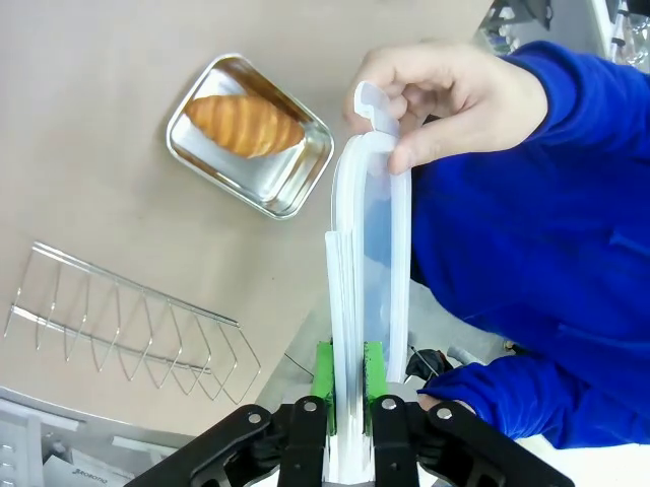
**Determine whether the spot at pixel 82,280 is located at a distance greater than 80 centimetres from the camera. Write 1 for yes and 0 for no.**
0

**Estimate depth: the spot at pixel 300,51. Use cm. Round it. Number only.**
42

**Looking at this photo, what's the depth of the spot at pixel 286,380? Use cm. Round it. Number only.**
185

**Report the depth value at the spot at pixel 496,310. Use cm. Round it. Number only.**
49

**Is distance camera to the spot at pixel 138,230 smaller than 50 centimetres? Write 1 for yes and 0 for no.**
1

